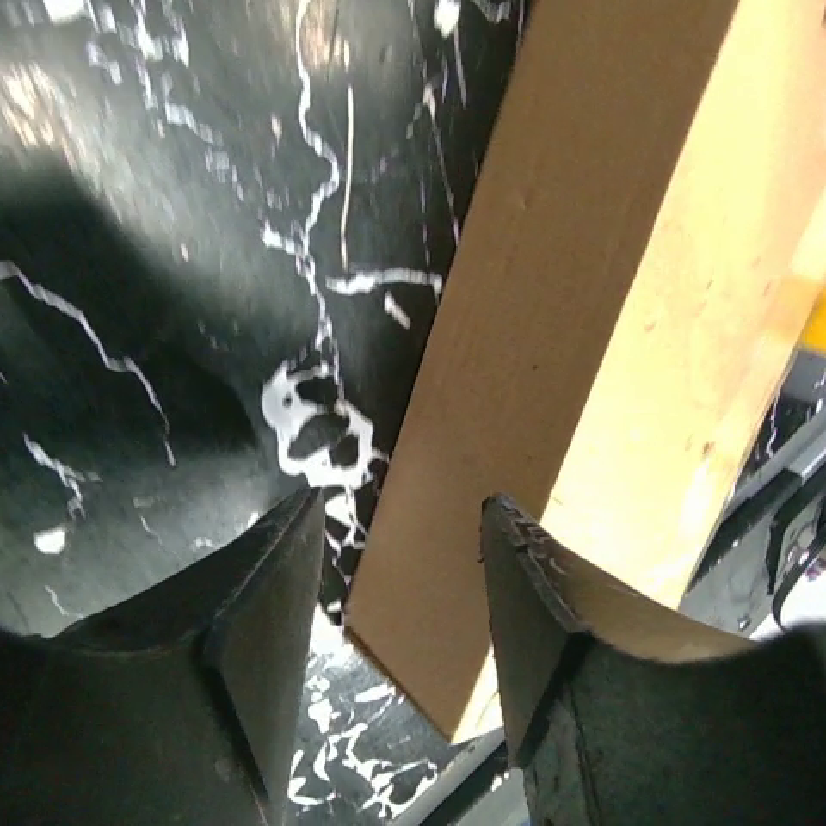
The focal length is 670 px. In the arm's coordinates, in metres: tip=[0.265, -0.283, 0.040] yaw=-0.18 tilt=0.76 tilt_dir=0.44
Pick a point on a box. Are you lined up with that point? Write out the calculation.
Box: pixel (687, 159)
Going straight down, the gripper lands at: (330, 455)
Error right in the image: about 0.046 m
Error up in the image: about 0.072 m
Image right, in the arm's axes = (cos(yaw), sin(yaw)) = (cos(-0.18), sin(-0.18)) = (0.984, -0.179)
Image up, in the arm's axes = (-sin(yaw), cos(yaw)) = (0.179, 0.984)
Move = error right * image right + error up * image up = 0.046 * (0.984, -0.179) + 0.072 * (0.179, 0.984) = (0.058, 0.063) m
Target = tip + move = (0.265, -0.283) + (0.058, 0.063) = (0.323, -0.220) m
Distance to move = sqrt(0.058^2 + 0.063^2) = 0.086 m
Lined up (within 0.02 m)? 0.086 >= 0.02, so no
